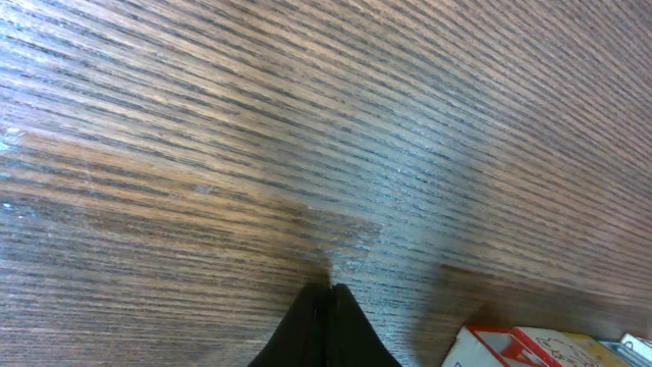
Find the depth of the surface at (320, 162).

About 8.6 centimeters

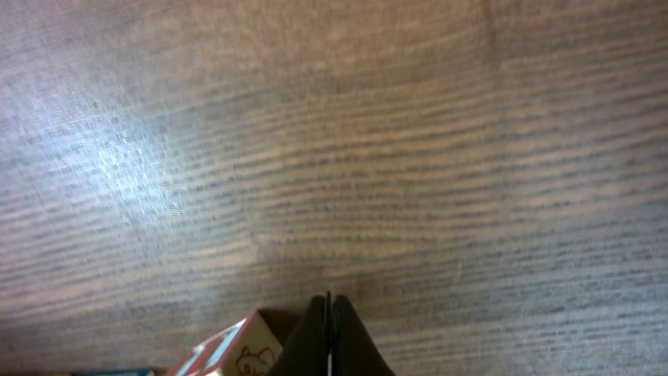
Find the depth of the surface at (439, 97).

About 9.4 centimeters

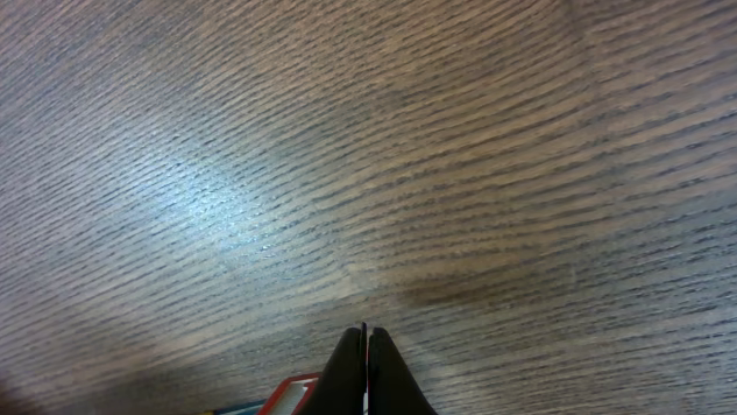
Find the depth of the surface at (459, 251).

About 10.3 centimeters

